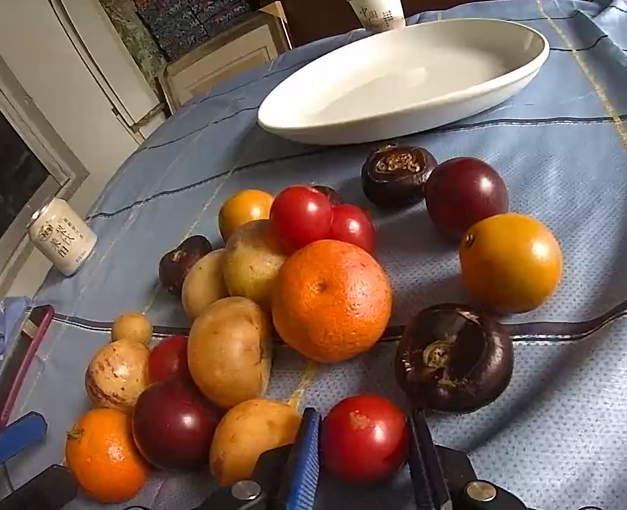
Could you estimate how far pixel 190,34 is from the camera? A rough figure will do. Tell me briefly. Close to 145 cm.
Can you tell how far pixel 265,501 is from the camera? A rough figure will do. Tell me briefly. Approximately 7 cm.
Compute the depth of pixel 472,168 in camera coordinates. A rough figure will do. Tell me briefly. Somewhere near 15 cm.
Estimate depth: pixel 253,412. A rough figure will do. Tell me briefly. About 12 cm from the camera.
How much distance separates the camera from pixel 237,64? A rough figure will do. Tell me briefly. Its depth is about 137 cm.
What is the depth value of pixel 243,429? A rough figure will do. Tell me briefly. It's about 11 cm away.
Camera distance of pixel 542,378? A rough figure will do. Tell me briefly. Looks like 11 cm.
How far apart, point to point, are pixel 253,412 and pixel 190,34? A rough figure will do. Tell me briefly. It's about 180 cm.
